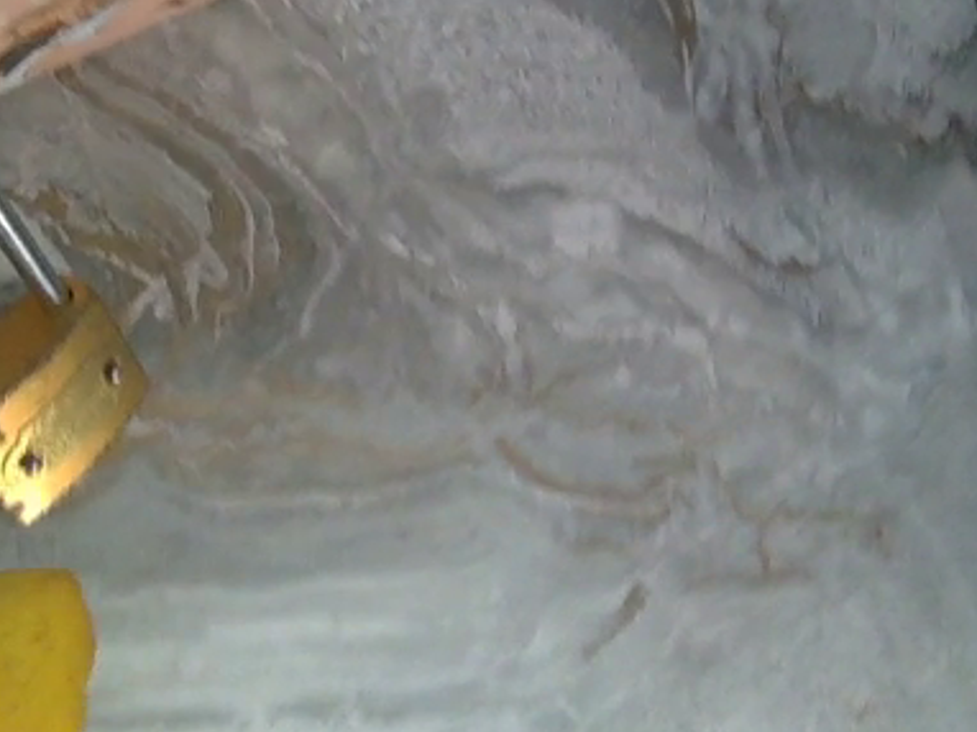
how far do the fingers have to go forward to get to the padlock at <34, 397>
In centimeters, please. roughly 5.0 centimeters
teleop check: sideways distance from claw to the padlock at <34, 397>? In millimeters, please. left 75 millimeters
